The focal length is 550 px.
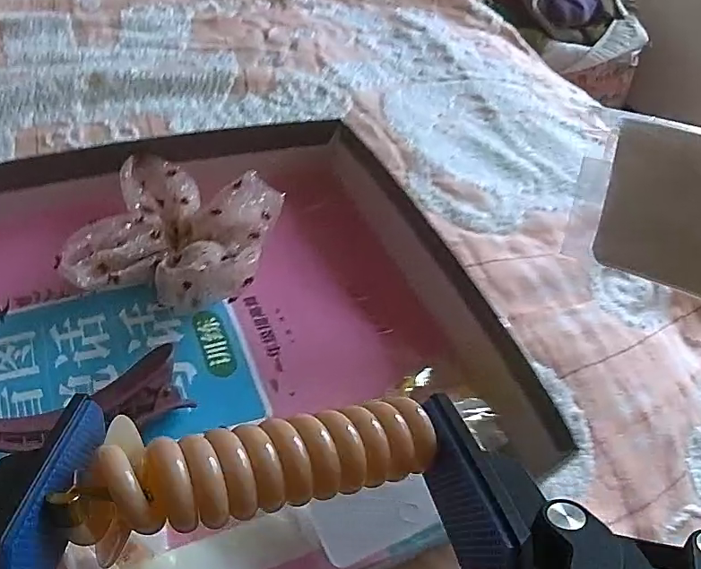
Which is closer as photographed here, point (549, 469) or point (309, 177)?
point (549, 469)

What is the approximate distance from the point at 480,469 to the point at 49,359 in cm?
18.6

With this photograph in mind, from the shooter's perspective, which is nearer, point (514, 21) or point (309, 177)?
point (309, 177)

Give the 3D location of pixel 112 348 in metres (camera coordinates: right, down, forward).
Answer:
(-0.099, 0.027, 0.216)

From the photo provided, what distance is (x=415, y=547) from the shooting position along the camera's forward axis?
0.164 metres

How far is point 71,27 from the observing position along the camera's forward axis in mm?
409

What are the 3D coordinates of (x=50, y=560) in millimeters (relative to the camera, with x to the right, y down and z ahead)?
(-48, 47, 74)

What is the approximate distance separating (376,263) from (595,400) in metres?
0.139

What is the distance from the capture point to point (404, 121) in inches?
15.95

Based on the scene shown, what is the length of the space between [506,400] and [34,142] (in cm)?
30.7

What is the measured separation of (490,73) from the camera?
0.514 meters

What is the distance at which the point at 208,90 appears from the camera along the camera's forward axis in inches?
14.82

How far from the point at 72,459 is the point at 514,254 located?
0.288 meters

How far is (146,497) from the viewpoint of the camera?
87 mm

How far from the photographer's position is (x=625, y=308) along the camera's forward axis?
0.321 m

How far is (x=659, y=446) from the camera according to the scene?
25.8 centimetres

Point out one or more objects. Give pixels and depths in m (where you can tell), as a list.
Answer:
- shallow box [445,245]: 0.261 m
- orange spiral hair tie [275,460]
- spotted fabric bow [172,236]: 0.246 m
- dark red hair clip [6,430]: 0.151 m

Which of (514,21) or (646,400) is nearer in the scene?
(646,400)
